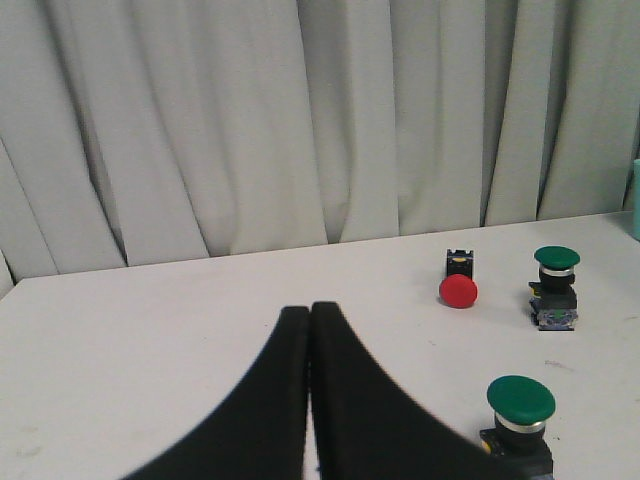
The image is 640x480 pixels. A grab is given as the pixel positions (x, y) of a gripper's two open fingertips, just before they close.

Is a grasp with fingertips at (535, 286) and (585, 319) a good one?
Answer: No

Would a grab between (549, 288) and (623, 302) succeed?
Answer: No

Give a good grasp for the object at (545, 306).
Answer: [[520, 279], [589, 289]]

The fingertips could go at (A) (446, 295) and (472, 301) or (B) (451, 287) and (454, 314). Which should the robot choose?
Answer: B

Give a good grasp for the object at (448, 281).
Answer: [[419, 300], [497, 301]]

